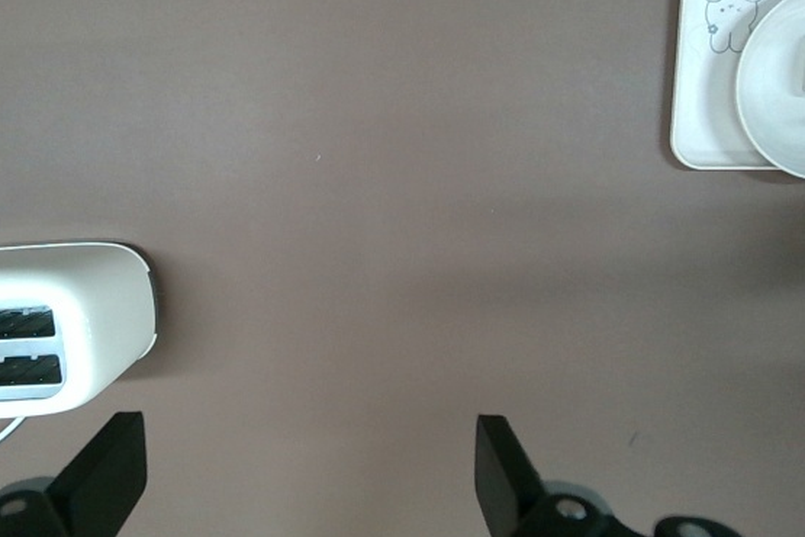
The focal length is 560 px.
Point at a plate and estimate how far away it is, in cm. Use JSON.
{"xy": [770, 68], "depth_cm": 58.6}
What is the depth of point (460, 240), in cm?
61.6
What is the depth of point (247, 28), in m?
0.59
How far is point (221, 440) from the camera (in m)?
0.65
